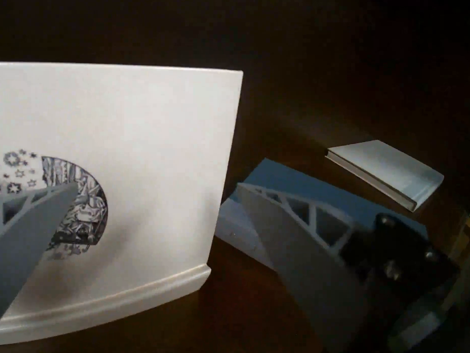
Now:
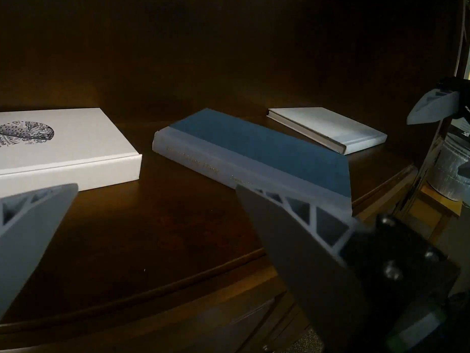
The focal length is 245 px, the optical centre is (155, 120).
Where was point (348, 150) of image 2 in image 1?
[417, 206]
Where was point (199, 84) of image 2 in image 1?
[255, 128]
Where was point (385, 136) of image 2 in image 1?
[442, 178]
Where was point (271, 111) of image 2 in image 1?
[331, 151]
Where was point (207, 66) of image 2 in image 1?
[266, 106]
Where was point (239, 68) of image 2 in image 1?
[302, 106]
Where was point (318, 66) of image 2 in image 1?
[379, 96]
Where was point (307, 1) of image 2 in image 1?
[375, 24]
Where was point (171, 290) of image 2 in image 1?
out of view
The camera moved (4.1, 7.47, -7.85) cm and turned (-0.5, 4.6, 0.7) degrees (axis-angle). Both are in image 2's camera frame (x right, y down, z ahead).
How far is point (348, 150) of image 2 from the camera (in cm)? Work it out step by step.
Same point in image 1: (417, 206)
Lens distortion: too large to triangulate
Depth ≈ 41.8 cm
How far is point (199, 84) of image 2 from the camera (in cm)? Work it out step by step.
Same point in image 1: (255, 128)
Lens distortion: small
Corrected for the turn = (255, 128) rotated by (0.5, -4.6, -0.7) degrees = (233, 125)
Shift in y = 125 − 84 = 41 px
Pixels from centre = 125 − 120 = 5 px
Depth = (focal length × move down − pixels from centre × move ahead) / shift = (245 × 7.47 − 5 × (-7.85)) / 41 = (1830.15 − (-39.25)) / 41 = 1869.4 / 41 = 45.6 cm
